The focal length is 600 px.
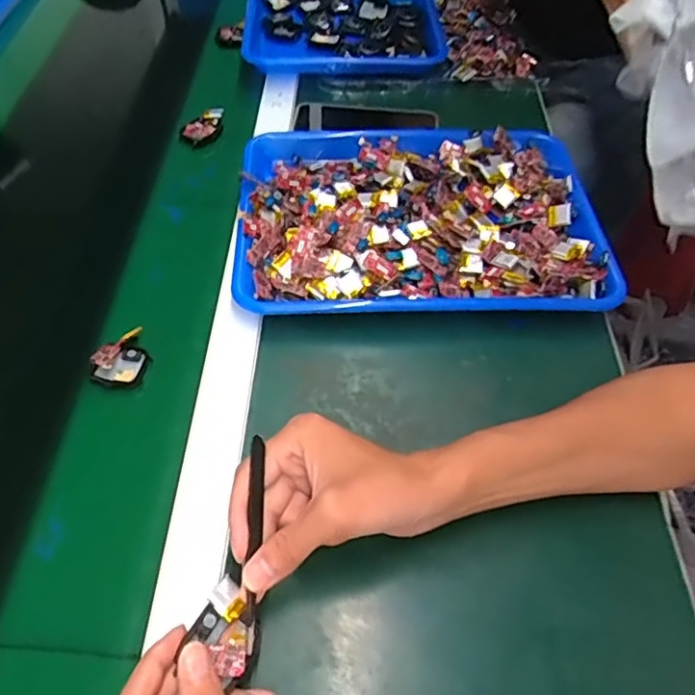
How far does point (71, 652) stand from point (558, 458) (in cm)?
32.1

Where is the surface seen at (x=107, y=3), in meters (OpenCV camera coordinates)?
(-0.625, -0.895, 1.502)

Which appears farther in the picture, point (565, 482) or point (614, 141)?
point (614, 141)

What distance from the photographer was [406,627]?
367mm

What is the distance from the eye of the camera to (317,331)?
0.496m

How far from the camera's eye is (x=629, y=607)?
1.237 ft

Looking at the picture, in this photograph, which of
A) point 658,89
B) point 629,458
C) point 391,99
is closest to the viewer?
point 629,458

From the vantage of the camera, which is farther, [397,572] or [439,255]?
[439,255]

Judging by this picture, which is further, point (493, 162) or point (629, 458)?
point (493, 162)

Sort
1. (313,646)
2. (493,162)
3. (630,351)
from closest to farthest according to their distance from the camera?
1. (313,646)
2. (493,162)
3. (630,351)

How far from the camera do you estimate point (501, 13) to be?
81.3cm

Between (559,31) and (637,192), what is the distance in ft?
0.787

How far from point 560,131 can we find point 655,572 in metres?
0.609

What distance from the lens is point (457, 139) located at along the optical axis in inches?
24.81

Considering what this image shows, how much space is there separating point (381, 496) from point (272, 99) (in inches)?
21.58

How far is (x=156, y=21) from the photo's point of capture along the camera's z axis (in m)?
1.558

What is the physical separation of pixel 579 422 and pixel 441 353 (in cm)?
13.5

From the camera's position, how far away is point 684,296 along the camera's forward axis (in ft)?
4.214

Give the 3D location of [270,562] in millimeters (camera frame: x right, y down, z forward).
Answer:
(-43, 121, 334)

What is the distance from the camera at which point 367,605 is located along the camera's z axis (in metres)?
0.373

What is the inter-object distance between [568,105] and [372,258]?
1.503ft

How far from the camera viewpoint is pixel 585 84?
752mm

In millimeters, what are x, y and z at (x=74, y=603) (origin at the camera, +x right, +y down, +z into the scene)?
(-173, 162, 370)
